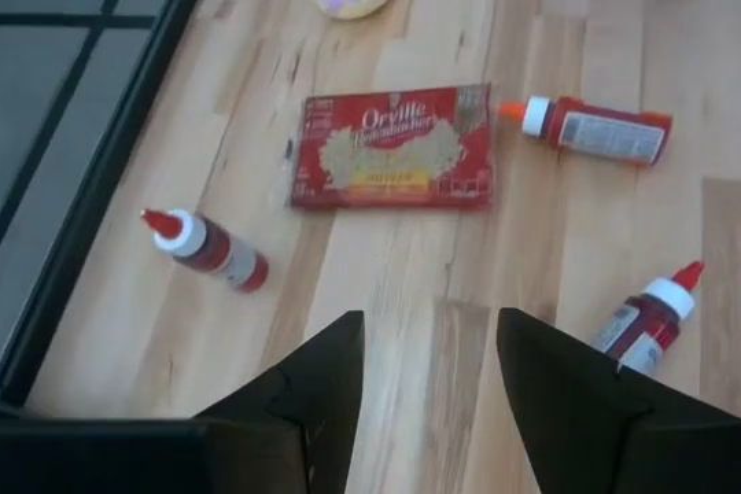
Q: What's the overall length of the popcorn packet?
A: 6.2 inches
